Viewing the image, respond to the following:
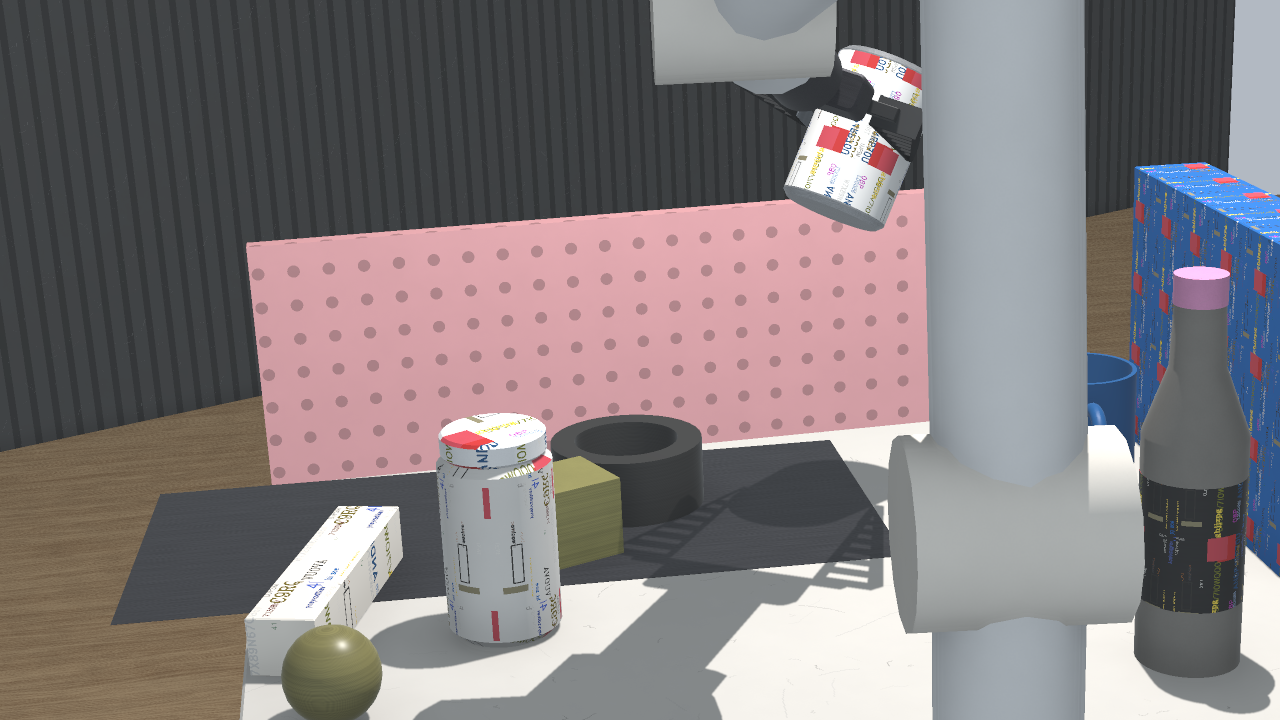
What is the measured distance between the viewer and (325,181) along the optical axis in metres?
4.575

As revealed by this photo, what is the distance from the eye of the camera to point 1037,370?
0.784 m

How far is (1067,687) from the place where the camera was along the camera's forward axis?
2.698 ft

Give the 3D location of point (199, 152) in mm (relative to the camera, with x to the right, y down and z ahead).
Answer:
(-1026, -483, 4385)

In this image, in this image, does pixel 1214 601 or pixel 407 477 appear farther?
pixel 407 477

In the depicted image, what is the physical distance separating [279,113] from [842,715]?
11.944 feet

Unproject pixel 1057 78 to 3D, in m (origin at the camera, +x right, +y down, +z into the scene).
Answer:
(0.170, -0.115, 0.766)

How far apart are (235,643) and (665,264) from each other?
1.683 metres

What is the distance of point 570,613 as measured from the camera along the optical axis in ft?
3.946

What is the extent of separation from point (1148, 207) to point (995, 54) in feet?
2.215

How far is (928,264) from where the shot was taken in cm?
80.9

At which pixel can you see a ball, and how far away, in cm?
(331, 673), 104.1 cm

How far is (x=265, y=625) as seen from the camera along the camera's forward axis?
1.124 meters

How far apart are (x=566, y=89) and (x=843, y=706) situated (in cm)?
394.5

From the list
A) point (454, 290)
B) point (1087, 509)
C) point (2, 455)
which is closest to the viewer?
point (1087, 509)

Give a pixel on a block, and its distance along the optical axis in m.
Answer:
(586, 512), 1.273 m

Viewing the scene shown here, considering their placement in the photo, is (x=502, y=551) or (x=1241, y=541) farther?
(x=502, y=551)

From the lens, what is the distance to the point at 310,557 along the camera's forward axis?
121.2cm

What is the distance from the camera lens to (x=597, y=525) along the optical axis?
1.280m
